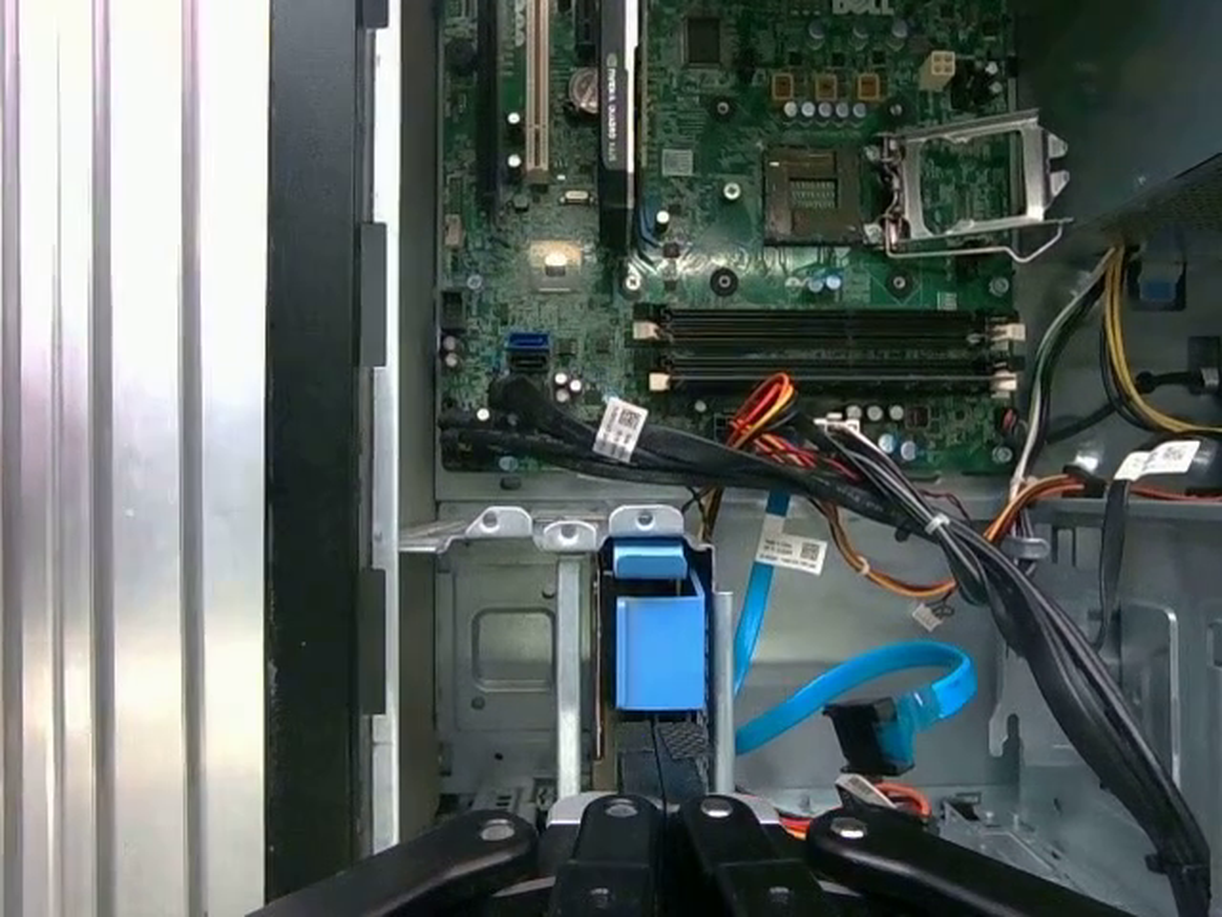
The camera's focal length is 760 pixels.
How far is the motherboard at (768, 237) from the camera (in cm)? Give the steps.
Real size ≈ 22.6 cm
Edge pixels: (440, 237), (986, 237)
Apparent size = 986 - 440 = 546 px
Distance = focal length · real size / apparent size = 760 · 22.6 / 546 = 31.5 cm
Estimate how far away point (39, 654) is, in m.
0.332
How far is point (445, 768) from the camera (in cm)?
32.7
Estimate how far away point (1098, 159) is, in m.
0.280
